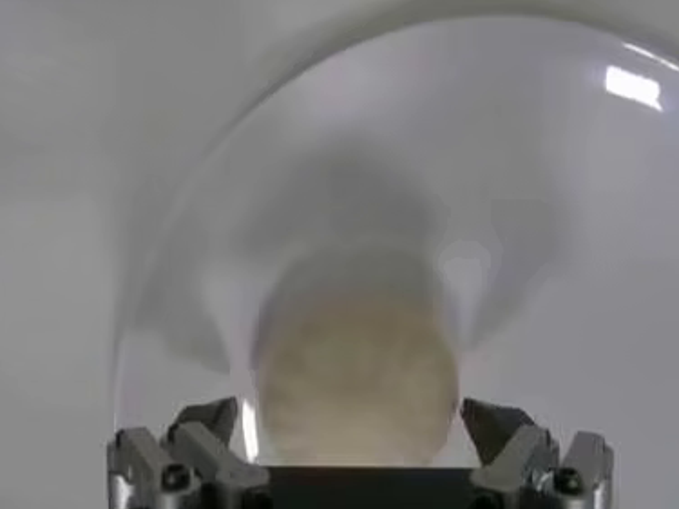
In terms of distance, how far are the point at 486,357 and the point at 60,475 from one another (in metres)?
0.187

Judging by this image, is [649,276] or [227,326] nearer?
[227,326]

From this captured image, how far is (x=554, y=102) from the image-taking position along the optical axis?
25.7cm

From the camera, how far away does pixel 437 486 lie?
15.6 cm

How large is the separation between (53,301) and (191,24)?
13.2 cm

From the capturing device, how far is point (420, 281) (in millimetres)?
258

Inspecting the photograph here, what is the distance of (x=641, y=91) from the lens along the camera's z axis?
0.254m

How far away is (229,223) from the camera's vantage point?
23.8 centimetres

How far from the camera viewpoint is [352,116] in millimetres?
246

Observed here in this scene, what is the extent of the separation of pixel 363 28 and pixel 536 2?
3.17 inches

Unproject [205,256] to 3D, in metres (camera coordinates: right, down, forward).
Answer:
(-0.053, 0.001, 0.236)

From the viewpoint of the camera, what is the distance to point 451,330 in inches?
10.22

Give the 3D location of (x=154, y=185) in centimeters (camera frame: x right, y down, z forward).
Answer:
(-7.9, -2.9, 25.5)

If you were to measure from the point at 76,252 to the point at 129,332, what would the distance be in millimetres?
49

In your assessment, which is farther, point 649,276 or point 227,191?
point 649,276

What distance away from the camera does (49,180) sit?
0.251 metres
